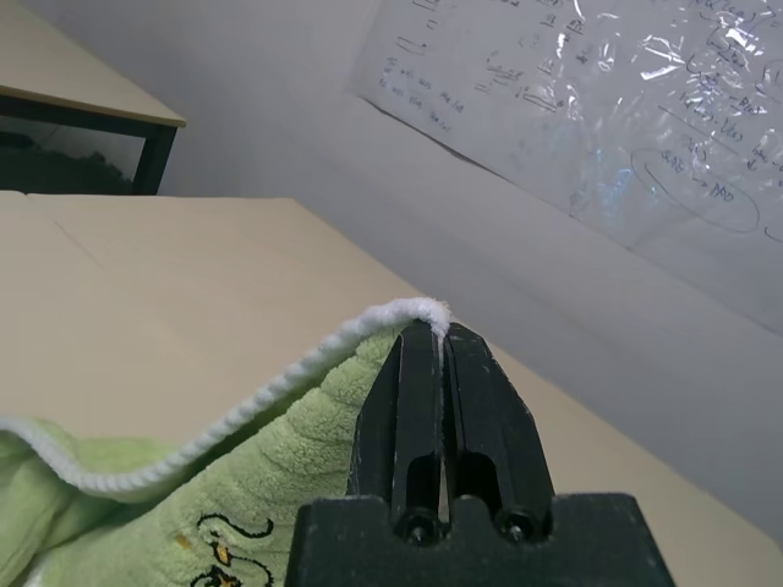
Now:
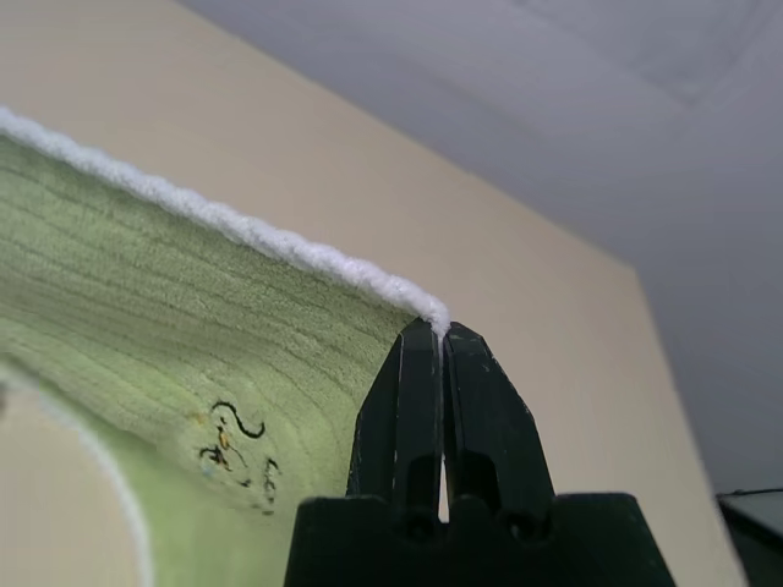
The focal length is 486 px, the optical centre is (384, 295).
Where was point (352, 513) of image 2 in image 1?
on the gripper
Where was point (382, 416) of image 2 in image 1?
on the gripper
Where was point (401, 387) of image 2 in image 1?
on the gripper
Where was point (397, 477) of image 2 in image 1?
on the gripper
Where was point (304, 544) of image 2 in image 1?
on the gripper
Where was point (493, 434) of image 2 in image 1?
on the gripper
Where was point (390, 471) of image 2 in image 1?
on the gripper
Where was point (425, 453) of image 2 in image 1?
on the gripper
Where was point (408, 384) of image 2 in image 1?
on the gripper
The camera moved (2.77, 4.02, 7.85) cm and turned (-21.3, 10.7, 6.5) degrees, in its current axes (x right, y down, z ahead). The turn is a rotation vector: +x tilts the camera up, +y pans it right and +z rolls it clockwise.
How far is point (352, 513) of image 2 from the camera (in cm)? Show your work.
Same point in image 1: it moves with the camera, so can't triangulate
Estimated depth ≈ 6.6 cm
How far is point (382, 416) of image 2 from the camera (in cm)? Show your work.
Same point in image 1: it moves with the camera, so can't triangulate
Estimated depth ≈ 9.1 cm
